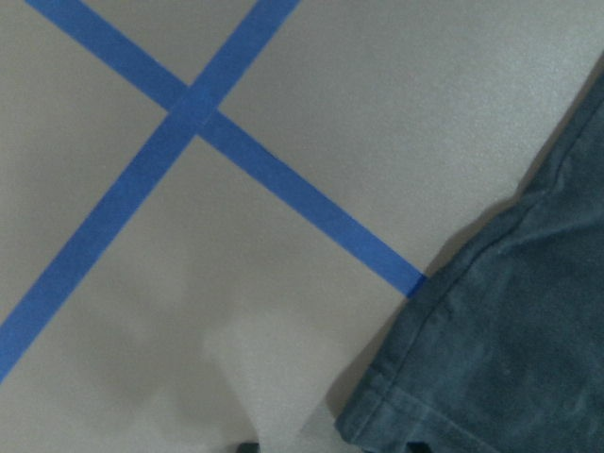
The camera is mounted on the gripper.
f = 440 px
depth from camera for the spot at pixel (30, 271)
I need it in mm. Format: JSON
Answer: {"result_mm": 133}
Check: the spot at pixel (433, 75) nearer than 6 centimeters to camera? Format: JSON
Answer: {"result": false}
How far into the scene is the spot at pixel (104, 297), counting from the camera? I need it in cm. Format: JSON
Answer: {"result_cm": 14}
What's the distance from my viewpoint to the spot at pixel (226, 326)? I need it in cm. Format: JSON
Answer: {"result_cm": 15}
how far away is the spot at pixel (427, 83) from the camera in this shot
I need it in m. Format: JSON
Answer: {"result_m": 0.15}
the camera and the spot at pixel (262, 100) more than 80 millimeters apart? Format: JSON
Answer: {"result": true}
